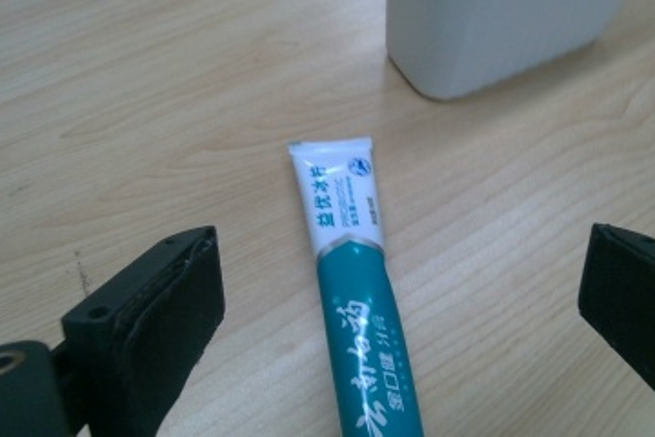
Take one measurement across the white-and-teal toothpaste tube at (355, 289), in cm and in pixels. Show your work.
Actual size: about 2.9 cm
Opposite edges: (321, 296), (387, 284)
Size in pixels = sqrt((387 - 321)^2 + (296 - 284)^2) = 67 px
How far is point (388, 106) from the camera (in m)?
0.24
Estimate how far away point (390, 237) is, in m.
0.20
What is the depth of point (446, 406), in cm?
16.8
